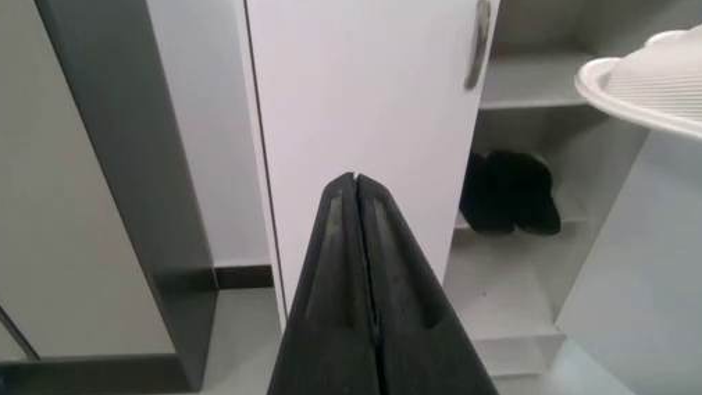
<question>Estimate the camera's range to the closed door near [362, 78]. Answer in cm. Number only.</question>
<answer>48.7</answer>
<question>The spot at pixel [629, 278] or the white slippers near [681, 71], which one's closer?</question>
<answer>white slippers near [681, 71]</answer>
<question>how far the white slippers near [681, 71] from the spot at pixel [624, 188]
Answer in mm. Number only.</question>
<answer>352</answer>
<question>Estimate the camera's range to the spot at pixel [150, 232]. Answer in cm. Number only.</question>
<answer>64.5</answer>
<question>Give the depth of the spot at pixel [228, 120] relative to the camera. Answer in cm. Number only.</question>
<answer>79.6</answer>
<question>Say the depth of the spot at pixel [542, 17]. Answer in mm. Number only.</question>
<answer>732</answer>
